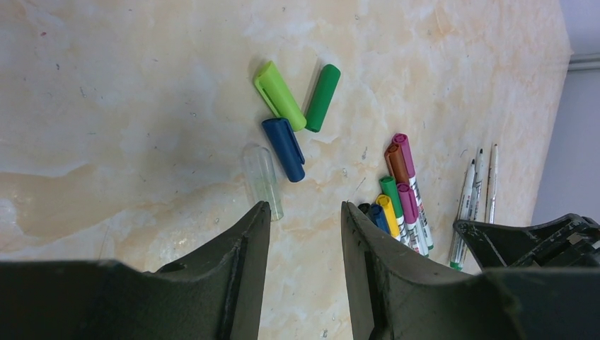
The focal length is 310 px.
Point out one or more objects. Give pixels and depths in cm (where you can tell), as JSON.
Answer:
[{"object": "clear cap", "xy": [263, 180]}, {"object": "light green cap", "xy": [279, 95], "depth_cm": 16.7}, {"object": "dark green cap", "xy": [322, 98], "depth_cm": 19.1}, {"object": "blue cap", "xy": [284, 139], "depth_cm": 17.3}]

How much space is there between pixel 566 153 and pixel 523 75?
338mm

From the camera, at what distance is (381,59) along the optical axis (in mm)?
235

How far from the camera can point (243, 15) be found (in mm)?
158

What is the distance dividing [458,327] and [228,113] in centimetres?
14.3

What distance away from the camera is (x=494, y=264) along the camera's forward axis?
31.8 centimetres

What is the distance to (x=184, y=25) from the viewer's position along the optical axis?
0.140m

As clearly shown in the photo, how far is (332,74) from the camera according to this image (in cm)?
19.1

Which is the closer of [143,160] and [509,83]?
[143,160]

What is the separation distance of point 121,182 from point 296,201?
4.03 inches

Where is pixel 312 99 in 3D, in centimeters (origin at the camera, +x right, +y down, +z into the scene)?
(0.5, -4.5, 19.3)

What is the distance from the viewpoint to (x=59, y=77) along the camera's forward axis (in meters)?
0.114

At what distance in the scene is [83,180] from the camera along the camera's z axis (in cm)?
12.3

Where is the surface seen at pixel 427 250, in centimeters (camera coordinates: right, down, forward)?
(12.4, 8.1, 30.8)

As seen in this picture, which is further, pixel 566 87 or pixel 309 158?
pixel 566 87

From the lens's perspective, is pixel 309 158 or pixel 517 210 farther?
pixel 517 210

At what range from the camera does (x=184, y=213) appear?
0.501ft

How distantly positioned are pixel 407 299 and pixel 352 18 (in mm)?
201
